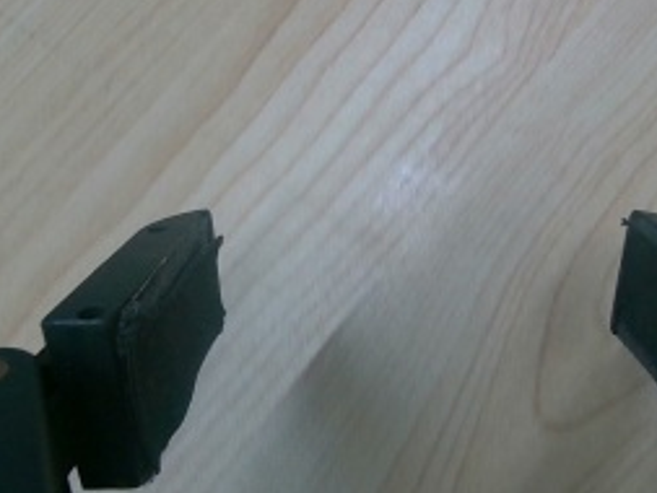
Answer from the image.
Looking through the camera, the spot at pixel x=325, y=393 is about 119mm away.
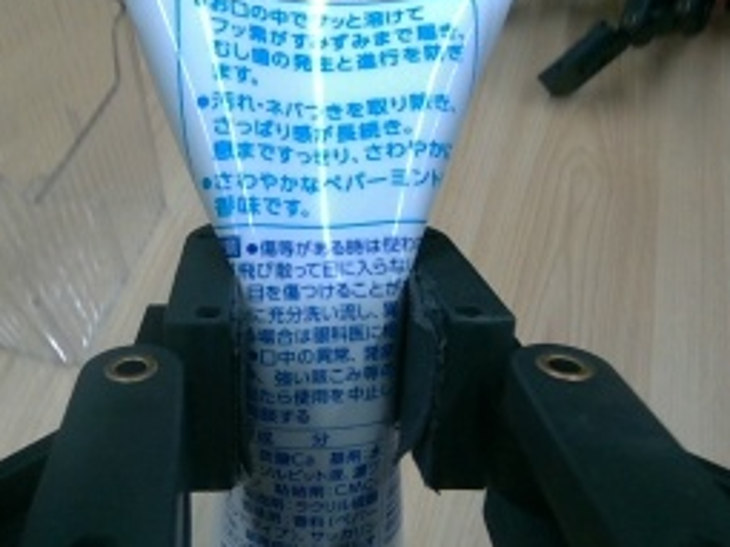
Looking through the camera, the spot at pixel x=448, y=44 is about 90mm away.
